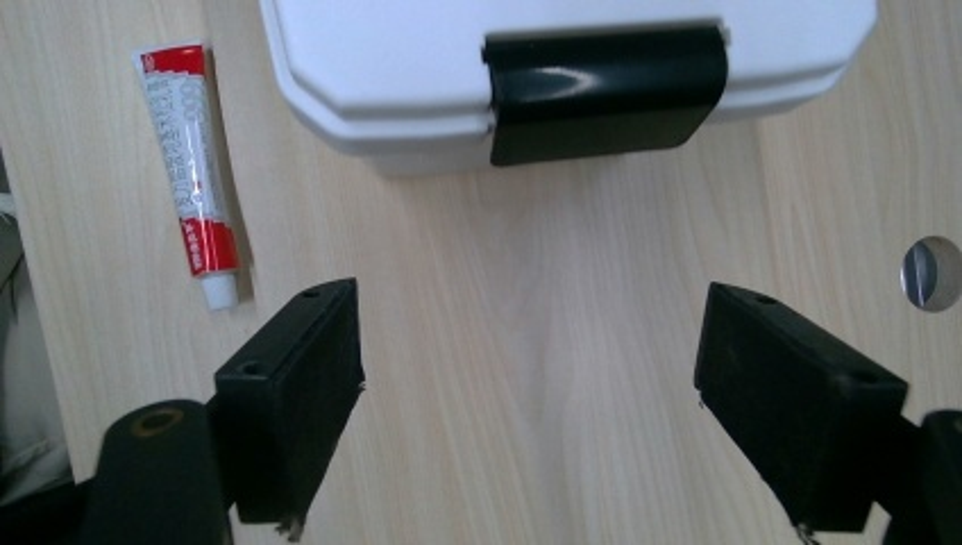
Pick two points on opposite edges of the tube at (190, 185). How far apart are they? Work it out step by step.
Real size ≈ 13.3 cm
Edges: (167, 45), (211, 310)
Size in pixels = √((211 - 167)² + (310 - 45)²) = 269 px
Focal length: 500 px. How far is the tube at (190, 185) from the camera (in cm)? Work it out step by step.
Distance = focal length × real size / size in pixels = 500 × 13.3 / 269 = 24.7 cm
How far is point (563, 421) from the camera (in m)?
0.287
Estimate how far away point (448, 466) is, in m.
0.277
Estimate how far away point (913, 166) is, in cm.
31.9
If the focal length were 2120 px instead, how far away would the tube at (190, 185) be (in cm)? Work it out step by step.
Distance = focal length × real size / size in pixels = 2120 × 13.3 / 269 = 104.8 cm
